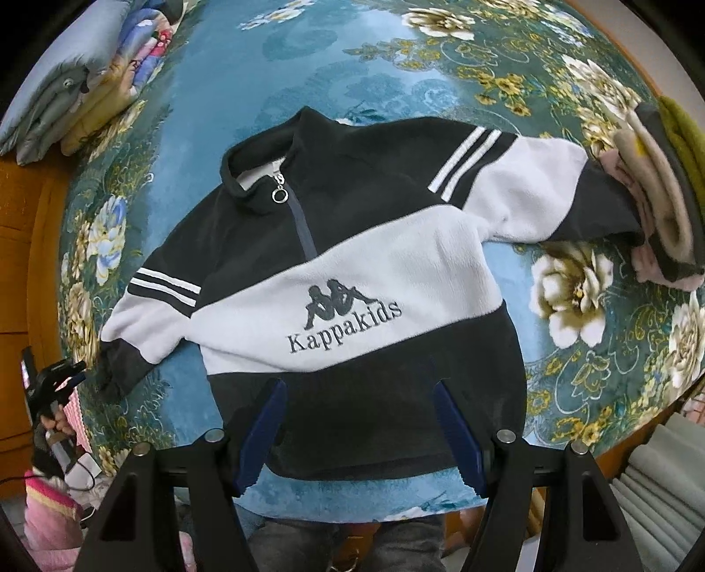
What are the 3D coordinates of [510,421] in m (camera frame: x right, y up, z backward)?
(0.193, -0.152, -0.282)

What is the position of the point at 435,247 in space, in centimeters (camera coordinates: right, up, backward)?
(8.4, 6.3, -28.8)

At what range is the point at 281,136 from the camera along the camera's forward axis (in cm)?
29.6

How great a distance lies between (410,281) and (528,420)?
25.5cm

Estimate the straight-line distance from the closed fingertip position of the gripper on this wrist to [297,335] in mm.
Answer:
201

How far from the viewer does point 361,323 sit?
0.308 m

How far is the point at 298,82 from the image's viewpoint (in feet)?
1.061

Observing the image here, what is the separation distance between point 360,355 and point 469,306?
13.8 cm

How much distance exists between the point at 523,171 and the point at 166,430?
0.695 m

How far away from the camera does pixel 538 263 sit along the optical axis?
0.961 feet

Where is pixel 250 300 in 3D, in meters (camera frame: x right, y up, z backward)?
(-0.138, 0.004, -0.319)

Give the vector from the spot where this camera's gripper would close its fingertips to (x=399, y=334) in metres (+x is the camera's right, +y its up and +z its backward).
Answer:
(0.045, 0.001, -0.175)

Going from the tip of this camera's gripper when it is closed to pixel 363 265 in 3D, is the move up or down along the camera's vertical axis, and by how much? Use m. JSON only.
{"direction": "up", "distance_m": 0.078}

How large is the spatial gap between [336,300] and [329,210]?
0.351ft

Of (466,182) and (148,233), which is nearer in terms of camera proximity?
(466,182)

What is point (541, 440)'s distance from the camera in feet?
0.945

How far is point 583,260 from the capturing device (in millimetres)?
279

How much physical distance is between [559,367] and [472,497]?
23.6 centimetres

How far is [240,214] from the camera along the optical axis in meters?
0.319

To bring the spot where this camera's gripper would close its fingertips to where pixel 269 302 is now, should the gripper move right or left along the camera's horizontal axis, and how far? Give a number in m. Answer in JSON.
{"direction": "left", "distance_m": 0.111}

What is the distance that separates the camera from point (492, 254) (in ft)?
0.989

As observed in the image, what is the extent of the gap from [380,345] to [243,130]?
1.281ft

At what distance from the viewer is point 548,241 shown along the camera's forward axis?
28.7cm
